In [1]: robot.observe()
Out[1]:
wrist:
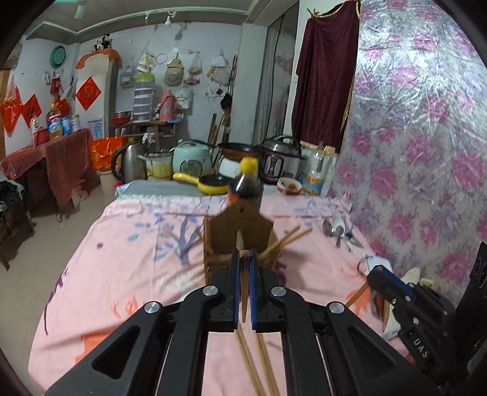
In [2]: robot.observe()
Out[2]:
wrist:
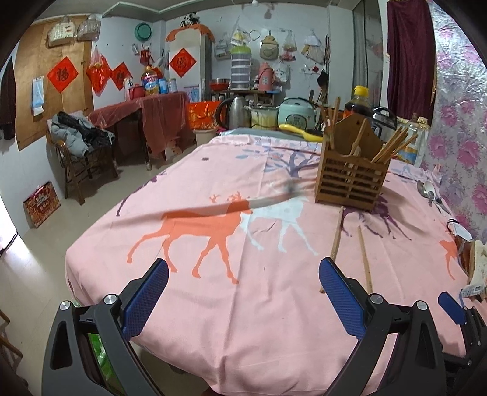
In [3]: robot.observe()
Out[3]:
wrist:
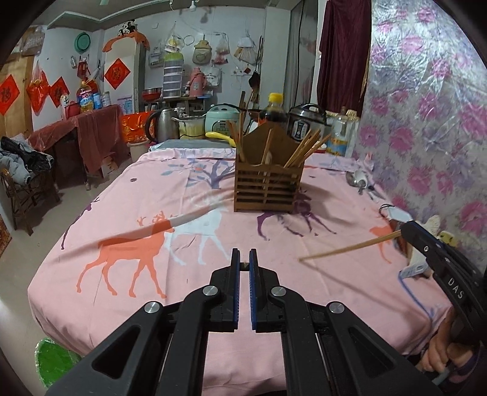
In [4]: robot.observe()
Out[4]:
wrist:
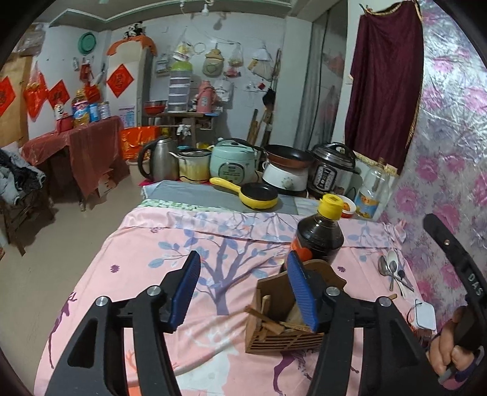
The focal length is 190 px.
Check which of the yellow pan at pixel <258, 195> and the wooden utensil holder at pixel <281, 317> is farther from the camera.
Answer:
yellow pan
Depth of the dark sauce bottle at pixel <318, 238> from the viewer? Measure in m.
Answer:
0.239
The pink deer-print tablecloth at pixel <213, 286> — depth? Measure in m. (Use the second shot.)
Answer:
0.219
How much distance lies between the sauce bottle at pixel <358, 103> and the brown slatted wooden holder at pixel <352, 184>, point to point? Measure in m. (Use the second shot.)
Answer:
0.190
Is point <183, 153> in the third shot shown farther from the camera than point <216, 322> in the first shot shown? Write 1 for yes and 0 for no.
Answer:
1
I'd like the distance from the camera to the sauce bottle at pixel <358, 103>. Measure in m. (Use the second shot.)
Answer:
0.317
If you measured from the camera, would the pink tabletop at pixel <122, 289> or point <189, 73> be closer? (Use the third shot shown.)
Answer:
pink tabletop at pixel <122, 289>
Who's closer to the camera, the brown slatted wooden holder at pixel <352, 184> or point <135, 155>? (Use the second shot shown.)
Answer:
brown slatted wooden holder at pixel <352, 184>
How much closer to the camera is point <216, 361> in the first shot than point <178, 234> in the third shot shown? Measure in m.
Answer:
0.106
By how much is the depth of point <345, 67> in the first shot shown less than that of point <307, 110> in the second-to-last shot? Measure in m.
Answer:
0.406
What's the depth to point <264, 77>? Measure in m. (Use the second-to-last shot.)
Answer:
1.944
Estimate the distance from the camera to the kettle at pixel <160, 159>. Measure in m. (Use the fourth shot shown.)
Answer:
0.813
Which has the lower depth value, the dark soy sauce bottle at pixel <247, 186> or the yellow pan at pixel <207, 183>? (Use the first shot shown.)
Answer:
dark soy sauce bottle
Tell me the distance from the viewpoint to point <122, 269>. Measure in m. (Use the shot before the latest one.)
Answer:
0.258
